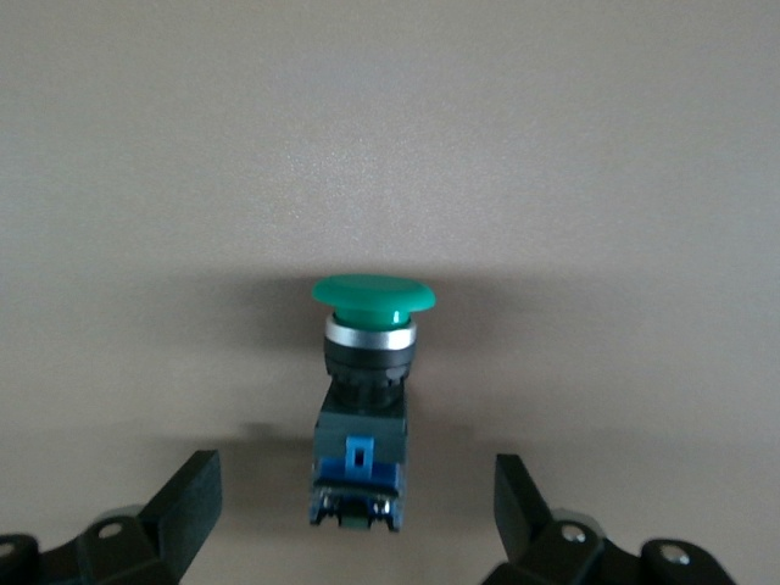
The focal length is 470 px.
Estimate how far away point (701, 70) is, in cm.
16.4
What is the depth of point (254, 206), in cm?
17.1
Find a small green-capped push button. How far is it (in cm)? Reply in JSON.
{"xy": [369, 301], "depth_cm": 13.8}
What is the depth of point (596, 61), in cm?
16.4
